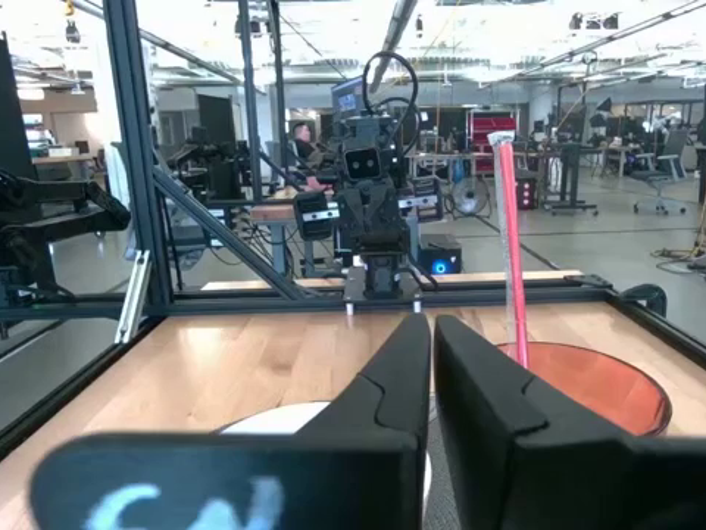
- Guess how far the spot at (553, 159) is from the lens. I need it in millimetres.
- 4587 millimetres.
- Relative to the camera, is the spot at (158, 410) farther off than the spot at (172, 368)? Reply YES or NO.
- NO.
- For the log: distance between the spot at (134, 74) and the spot at (172, 368)? I need it in millimetres.
- 432 millimetres.
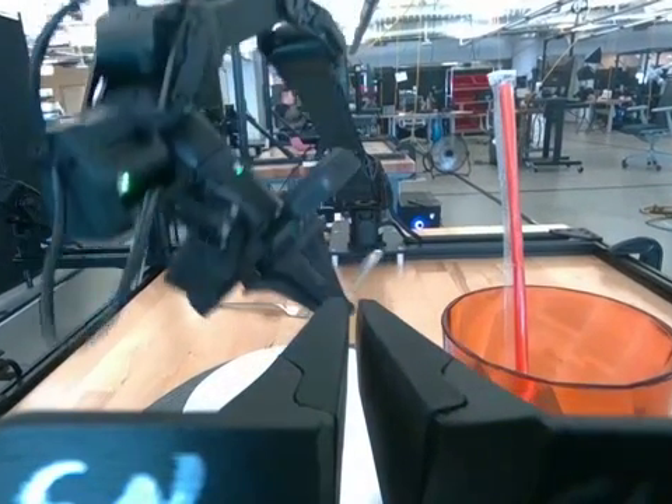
- Guess how far the spot at (623, 339) is from the lens. I need it in millimetres.
- 212 millimetres.
- Relative to the camera, is the spot at (303, 72) farther off than the spot at (480, 230)? Reply YES or NO.
- NO.
- For the log: distance between the spot at (623, 339) and the spot at (303, 72)? I need it in millimetres.
- 440 millimetres.
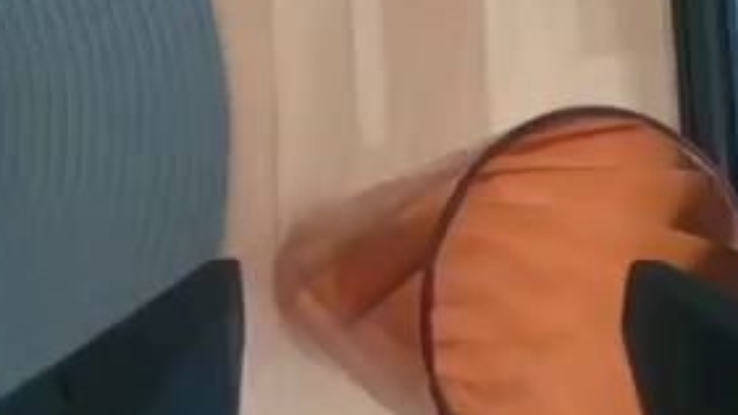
- Guess how far the spot at (671, 411) is from the lens. I need it in millimetres.
- 95 millimetres.
- Relative to the camera, is the spot at (61, 397) farther off than the spot at (350, 30)? Reply YES or NO.
- NO.
- For the log: distance between the spot at (445, 111) and the spot at (200, 313)? I need it in millimetres.
- 273 millimetres.
